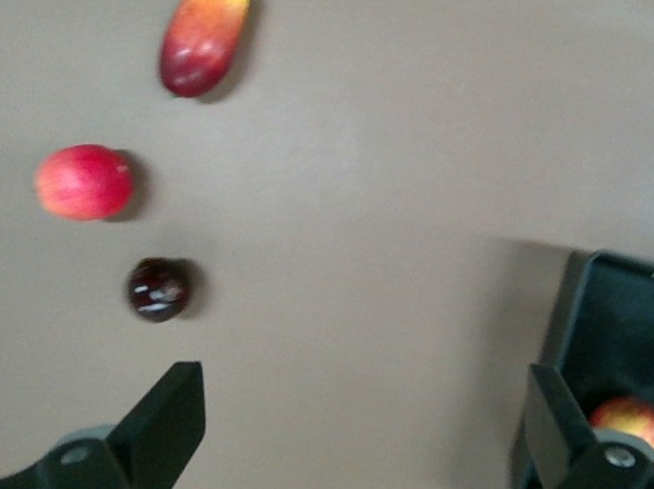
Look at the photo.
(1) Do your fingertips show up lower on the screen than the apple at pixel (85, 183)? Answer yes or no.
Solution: yes
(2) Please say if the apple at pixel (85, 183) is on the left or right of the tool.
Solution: left
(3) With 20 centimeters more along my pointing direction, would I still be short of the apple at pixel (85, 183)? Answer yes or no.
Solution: yes
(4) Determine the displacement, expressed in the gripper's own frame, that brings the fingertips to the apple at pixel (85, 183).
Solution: left 28.1 centimeters / up 3.4 centimeters / forward 34.5 centimeters
